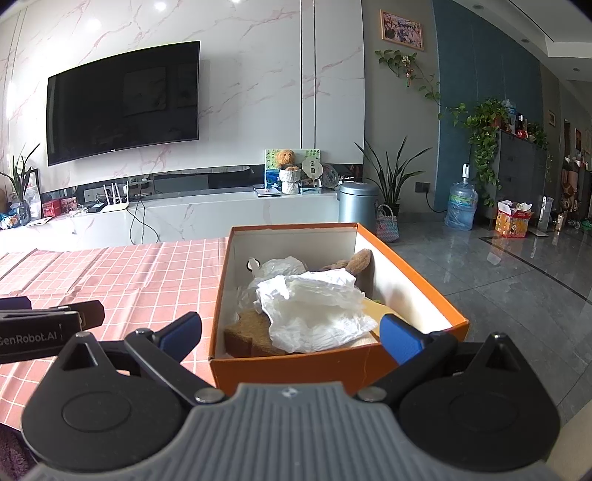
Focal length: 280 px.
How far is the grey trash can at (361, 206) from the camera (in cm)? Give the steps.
Physical size ~ 22.0 cm
Edges: (339, 205), (376, 208)
Size in the image = sqrt((376 - 339)**2 + (208 - 205)**2) = 37 px
Distance from the camera = focal length * physical size / size in the image = 280 * 22.0 / 37 = 166.5 cm
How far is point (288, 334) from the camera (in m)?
0.23
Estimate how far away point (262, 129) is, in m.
1.70
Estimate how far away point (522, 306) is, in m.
1.02
